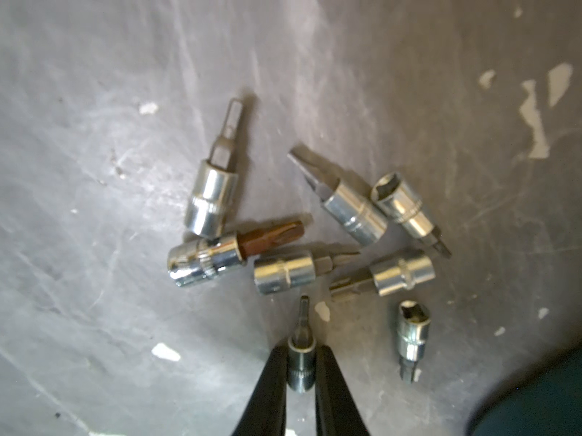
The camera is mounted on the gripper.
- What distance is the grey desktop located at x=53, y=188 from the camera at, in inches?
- Close to 2.6 inches.
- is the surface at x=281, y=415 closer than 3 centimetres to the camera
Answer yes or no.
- No
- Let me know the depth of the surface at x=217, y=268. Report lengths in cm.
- Around 6.9 centimetres.
